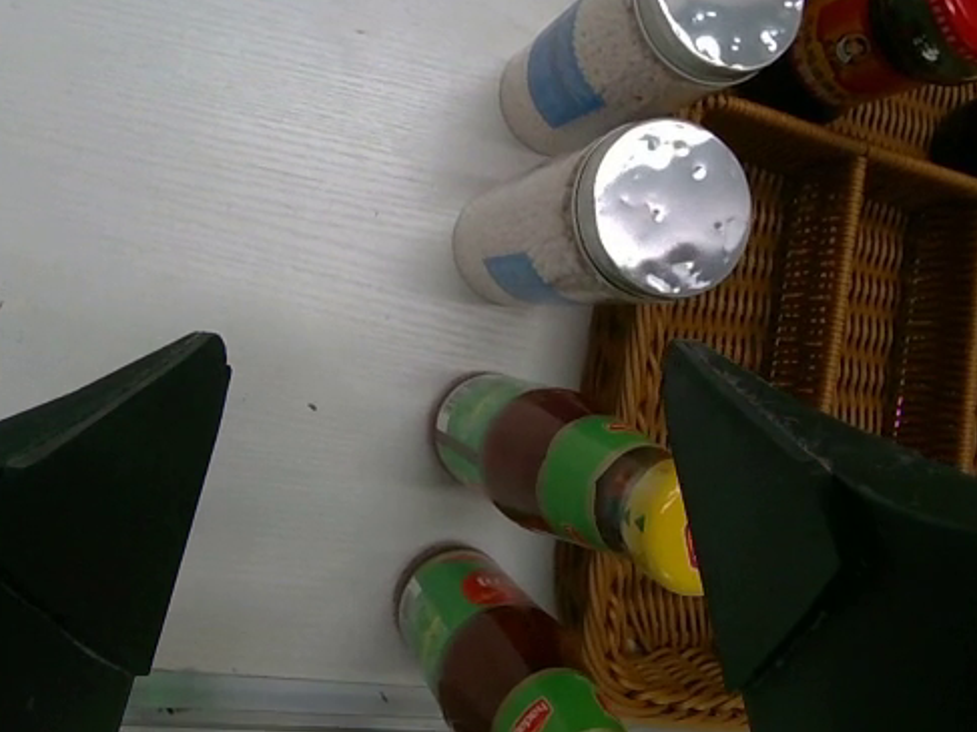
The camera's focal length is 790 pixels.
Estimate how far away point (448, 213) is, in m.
0.376
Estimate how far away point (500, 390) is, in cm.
31.4
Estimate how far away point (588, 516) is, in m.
0.224
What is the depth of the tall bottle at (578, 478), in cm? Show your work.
Physical size ≈ 4.1 cm
Edge pixels: (554, 535), (606, 415)
Size in the image = √((606 - 554)² + (535 - 415)²) = 131 px
Depth = focal length × physical size / size in the image = 790 × 4.1 / 131 = 24.7 cm
